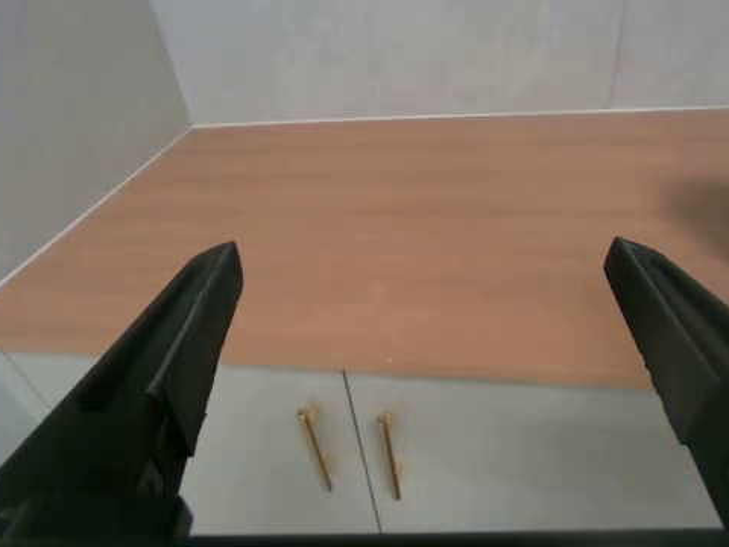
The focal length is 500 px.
pixel (111, 25) depth beyond pixel (296, 433) = 25.8cm
pixel (307, 304) ↔ pixel (111, 25) distance = 61.4cm
pixel (152, 205) depth (from camera) = 75.1cm
pixel (301, 99) z distance from camera = 94.3cm
foreground pick, pixel (699, 108) vs pixel (369, 344) = Pixel (369, 344)
